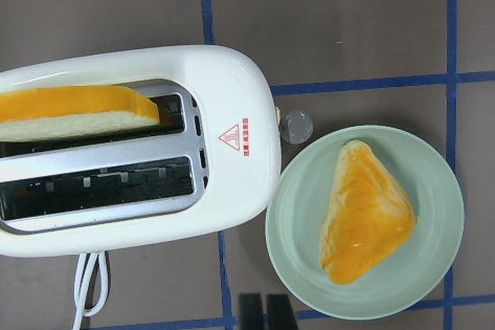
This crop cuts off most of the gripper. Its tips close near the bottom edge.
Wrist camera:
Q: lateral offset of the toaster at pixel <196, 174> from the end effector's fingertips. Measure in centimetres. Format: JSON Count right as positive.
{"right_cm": -3.4}

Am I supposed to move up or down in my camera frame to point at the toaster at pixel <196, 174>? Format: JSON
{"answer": "up"}

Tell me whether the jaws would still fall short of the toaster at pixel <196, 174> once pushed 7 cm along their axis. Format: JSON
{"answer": true}

